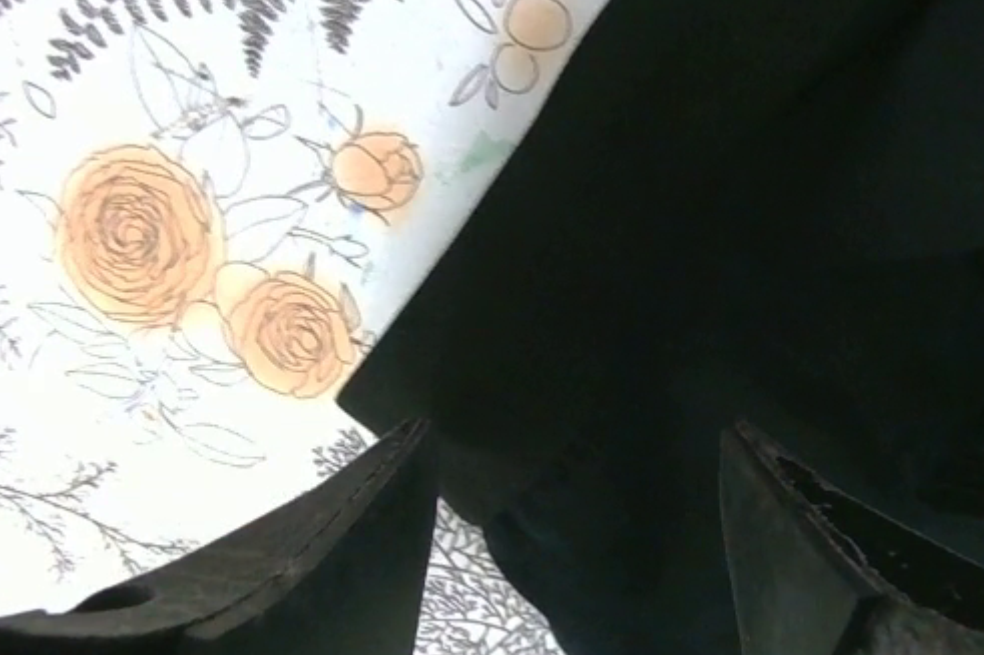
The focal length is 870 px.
To bring the tool in line with the dark cloth located at (926,209), nudge it right.
Along where the gripper points, the separation between its tips and the dark cloth located at (926,209) is 3.2 centimeters.
